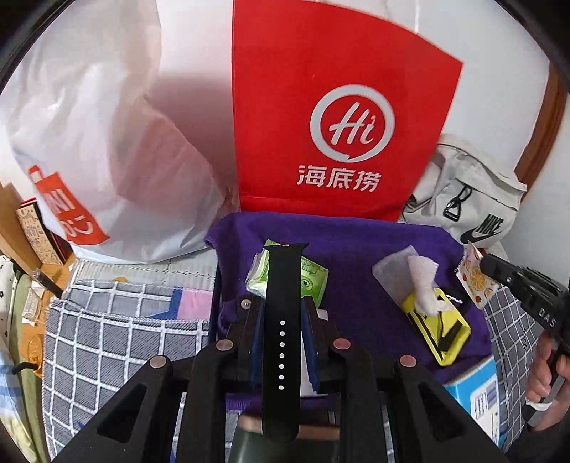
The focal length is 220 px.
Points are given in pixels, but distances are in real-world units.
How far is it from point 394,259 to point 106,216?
33.1 cm

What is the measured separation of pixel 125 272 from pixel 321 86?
0.298 meters

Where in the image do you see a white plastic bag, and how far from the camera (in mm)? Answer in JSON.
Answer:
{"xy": [106, 142], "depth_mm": 96}

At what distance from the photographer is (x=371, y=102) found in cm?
15.5

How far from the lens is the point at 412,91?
0.140 meters

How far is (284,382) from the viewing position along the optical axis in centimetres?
9.7

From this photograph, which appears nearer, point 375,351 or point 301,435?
point 301,435

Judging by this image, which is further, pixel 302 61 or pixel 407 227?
pixel 407 227

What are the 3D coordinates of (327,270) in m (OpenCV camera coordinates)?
(0.050, 0.025, 0.233)

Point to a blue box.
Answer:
(477, 395)

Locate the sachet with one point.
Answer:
[476,281]

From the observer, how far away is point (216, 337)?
0.182m

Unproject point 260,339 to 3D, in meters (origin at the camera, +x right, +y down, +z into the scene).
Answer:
(-0.010, 0.041, 0.092)

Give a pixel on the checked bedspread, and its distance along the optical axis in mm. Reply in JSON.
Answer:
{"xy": [118, 331], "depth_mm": 185}

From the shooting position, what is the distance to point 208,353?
7.3 cm

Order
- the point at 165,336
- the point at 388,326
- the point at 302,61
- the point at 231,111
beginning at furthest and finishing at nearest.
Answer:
the point at 231,111 → the point at 388,326 → the point at 165,336 → the point at 302,61

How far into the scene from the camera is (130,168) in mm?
126

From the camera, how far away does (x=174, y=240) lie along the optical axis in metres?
0.218

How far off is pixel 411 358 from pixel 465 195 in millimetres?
319

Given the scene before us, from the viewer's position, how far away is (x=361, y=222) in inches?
10.61

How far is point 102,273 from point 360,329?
0.329 m

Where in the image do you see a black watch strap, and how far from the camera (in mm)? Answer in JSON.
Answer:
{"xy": [283, 281], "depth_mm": 128}

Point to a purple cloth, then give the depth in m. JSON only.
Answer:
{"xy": [356, 245], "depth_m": 0.277}
